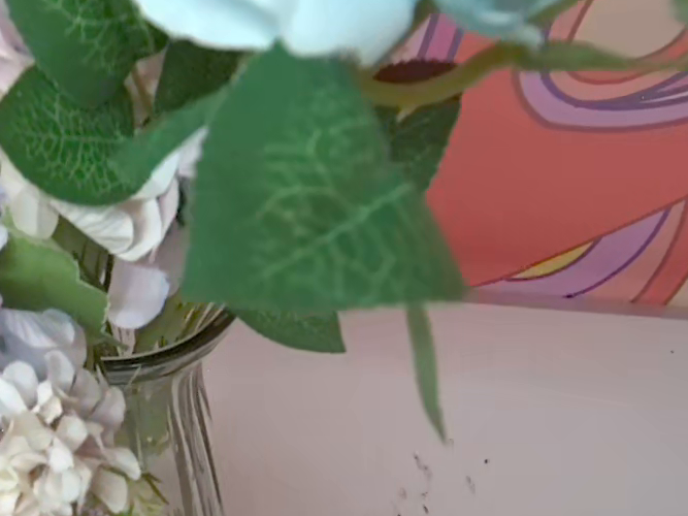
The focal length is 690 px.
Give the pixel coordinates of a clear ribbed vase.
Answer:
[178, 493]

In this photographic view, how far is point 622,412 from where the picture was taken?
536 mm

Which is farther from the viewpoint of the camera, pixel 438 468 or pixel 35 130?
pixel 438 468

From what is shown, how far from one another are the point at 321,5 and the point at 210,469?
252 mm

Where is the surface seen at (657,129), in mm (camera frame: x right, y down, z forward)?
(183, -71, 578)

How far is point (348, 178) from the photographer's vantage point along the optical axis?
0.281 feet

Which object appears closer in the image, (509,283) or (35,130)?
(35,130)

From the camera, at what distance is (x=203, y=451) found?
30.1 cm

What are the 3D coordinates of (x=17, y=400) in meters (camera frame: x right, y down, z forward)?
(-0.065, 0.027, 0.131)

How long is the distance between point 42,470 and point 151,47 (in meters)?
0.085

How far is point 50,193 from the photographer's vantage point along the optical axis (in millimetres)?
129

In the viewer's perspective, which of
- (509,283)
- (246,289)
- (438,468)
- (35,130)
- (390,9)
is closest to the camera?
(246,289)

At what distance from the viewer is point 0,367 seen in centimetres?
13.7

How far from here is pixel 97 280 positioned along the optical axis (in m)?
0.162

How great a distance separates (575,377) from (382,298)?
50.2 cm

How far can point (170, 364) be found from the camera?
0.228 meters

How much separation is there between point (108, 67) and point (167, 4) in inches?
1.89

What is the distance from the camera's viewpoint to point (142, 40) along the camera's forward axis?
0.463ft
